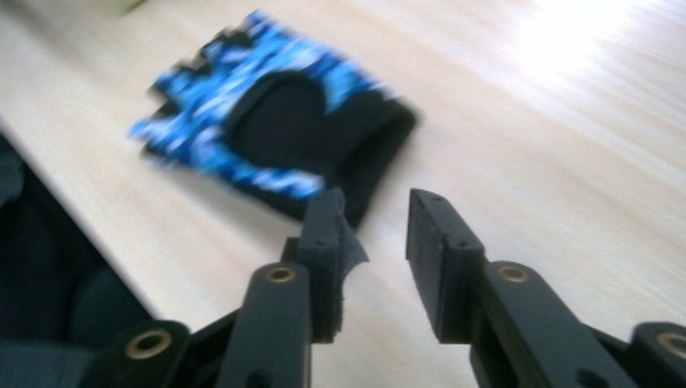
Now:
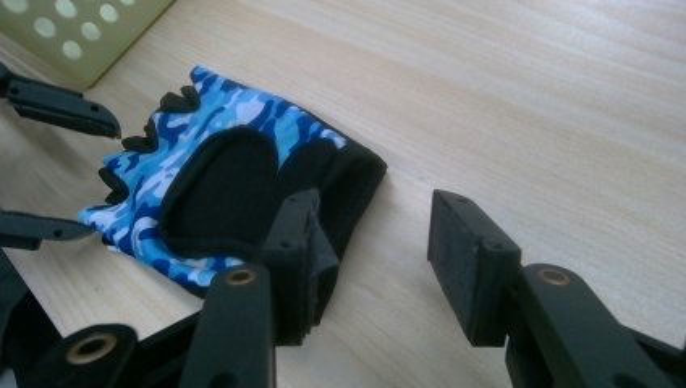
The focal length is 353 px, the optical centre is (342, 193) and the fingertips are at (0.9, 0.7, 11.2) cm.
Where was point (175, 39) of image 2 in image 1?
out of view
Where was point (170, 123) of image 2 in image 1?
[224, 58]
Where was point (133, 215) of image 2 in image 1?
[191, 129]
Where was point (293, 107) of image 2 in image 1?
[344, 63]
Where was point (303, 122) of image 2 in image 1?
[351, 77]
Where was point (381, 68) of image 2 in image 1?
[413, 49]
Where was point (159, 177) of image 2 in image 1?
[216, 101]
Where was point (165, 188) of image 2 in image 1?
[222, 109]
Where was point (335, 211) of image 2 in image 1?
[368, 156]
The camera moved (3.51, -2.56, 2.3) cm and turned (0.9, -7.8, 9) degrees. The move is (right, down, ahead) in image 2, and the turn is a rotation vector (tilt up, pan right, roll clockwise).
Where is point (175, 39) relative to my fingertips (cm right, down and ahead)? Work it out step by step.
In image 1: out of view, so can't triangulate
Depth by eye ≈ 22.1 cm
Right of the camera ≈ -10.5 cm
Down from the camera ≈ -9.8 cm
From the fingertips = (right, down, depth) - fingertips = (-10.5, -9.8, 22.1) - (0.9, 0.7, 11.2) = (-11.4, -10.5, 10.9) cm
If I closed now, would that point be between the fingertips? no
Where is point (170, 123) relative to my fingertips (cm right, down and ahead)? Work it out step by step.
In image 1: (224, 58)
Lens distortion: small
With the camera's turn undone = (224, 58) rotated by (-0.9, 7.8, -9) degrees = (258, 85)
Parallax in x = 258 - 170 = 88 px
Pixels from centre = 258 - 342 = -84 px
Depth = (focal length * move right - pixels from centre * move ahead) / parallax = (353 * 3.51 - (-84) * 2.3) / 88 = (1239.03 - (-193.2)) / 88 = 1432.23 / 88 = 16.3 cm
Right of the camera = (x - centre x) * depth / focal length = (170 - 342) * 16.3 / 353 = -7.9 cm
Down from the camera = (y - centre y) * depth / focal length = (123 - 193) * 16.3 / 353 = -3.2 cm
From the fingertips = (right, down, depth) - fingertips = (-7.9, -3.2, 16.3) - (0.9, 0.7, 11.2) = (-8.8, -3.9, 5.1) cm
If I closed now, would that point be between the fingertips? no
